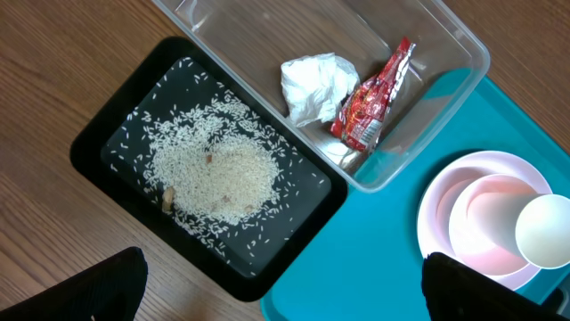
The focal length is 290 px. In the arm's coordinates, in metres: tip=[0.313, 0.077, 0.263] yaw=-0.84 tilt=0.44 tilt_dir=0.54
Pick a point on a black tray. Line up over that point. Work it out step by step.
Black tray: pixel (296, 224)
Going straight down, the gripper lands at: (266, 183)
Error right in the picture ~ 0.038 m
Error up in the picture ~ -0.052 m
Picture right, in the arm's axes = (cos(yaw), sin(yaw)) = (cos(-0.84), sin(-0.84)) = (0.667, -0.745)
Picture up, in the arm's axes = (-sin(yaw), cos(yaw)) = (0.745, 0.667)
Move = error right * picture right + error up * picture up = 0.038 * (0.667, -0.745) + (-0.052) * (0.745, 0.667) = (-0.013, -0.063) m
Goal = tip + move = (0.313, 0.077) + (-0.013, -0.063) = (0.300, 0.014) m
Distance to move = sqrt((-0.013)**2 + (-0.063)**2) = 0.064 m
Lined up to begin with (within 0.02 m)? 0.064 >= 0.02, so no
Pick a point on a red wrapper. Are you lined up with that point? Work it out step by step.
Red wrapper: pixel (357, 125)
Going straight down, the gripper lands at: (266, 183)
Error right in the picture ~ 0.102 m
Error up in the picture ~ 0.070 m
Picture right, in the arm's axes = (cos(yaw), sin(yaw)) = (cos(-0.84), sin(-0.84)) = (0.667, -0.745)
Picture up, in the arm's axes = (-sin(yaw), cos(yaw)) = (0.745, 0.667)
Move = error right * picture right + error up * picture up = 0.102 * (0.667, -0.745) + 0.070 * (0.745, 0.667) = (0.120, -0.029) m
Goal = tip + move = (0.313, 0.077) + (0.120, -0.029) = (0.433, 0.048) m
Distance to move = sqrt(0.120**2 + (-0.029)**2) = 0.123 m
Lined up (within 0.02 m)? 0.123 >= 0.02, so no
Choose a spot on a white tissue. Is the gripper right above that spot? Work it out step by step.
White tissue: pixel (319, 77)
Going straight down, the gripper lands at: (266, 183)
Error right in the picture ~ 0.054 m
Error up in the picture ~ 0.119 m
Picture right, in the arm's axes = (cos(yaw), sin(yaw)) = (cos(-0.84), sin(-0.84)) = (0.667, -0.745)
Picture up, in the arm's axes = (-sin(yaw), cos(yaw)) = (0.745, 0.667)
Move = error right * picture right + error up * picture up = 0.054 * (0.667, -0.745) + 0.119 * (0.745, 0.667) = (0.125, 0.039) m
Goal = tip + move = (0.313, 0.077) + (0.125, 0.039) = (0.438, 0.116) m
Distance to move = sqrt(0.125**2 + 0.039**2) = 0.131 m
Lined up (within 0.02 m)? 0.131 >= 0.02, so no
